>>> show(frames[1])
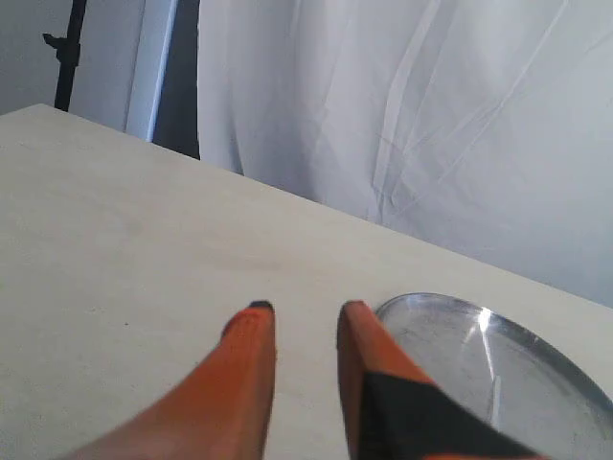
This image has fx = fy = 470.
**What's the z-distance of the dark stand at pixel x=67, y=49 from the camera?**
77.1 centimeters

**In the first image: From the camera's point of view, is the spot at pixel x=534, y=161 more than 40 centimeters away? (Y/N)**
Y

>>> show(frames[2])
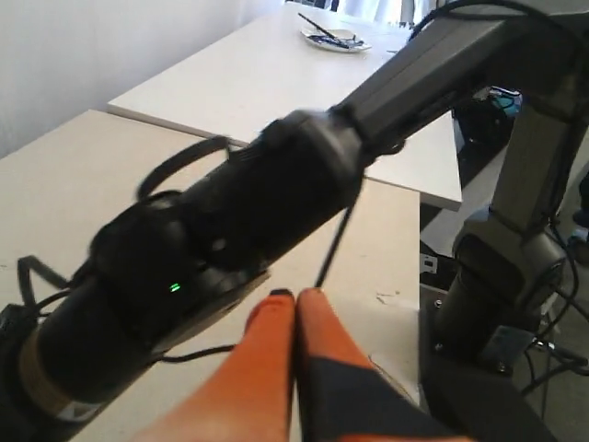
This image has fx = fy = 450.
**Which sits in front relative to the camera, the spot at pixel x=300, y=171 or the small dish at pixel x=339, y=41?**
The spot at pixel x=300, y=171

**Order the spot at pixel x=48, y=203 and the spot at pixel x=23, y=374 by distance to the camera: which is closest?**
The spot at pixel x=23, y=374

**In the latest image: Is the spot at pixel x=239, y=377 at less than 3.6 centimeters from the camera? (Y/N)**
N

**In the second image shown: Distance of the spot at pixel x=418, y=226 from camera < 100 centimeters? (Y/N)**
Y

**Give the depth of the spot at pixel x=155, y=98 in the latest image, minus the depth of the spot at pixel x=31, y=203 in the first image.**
59.7 centimeters

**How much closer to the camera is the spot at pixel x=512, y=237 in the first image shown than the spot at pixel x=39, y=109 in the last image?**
11.8 centimeters

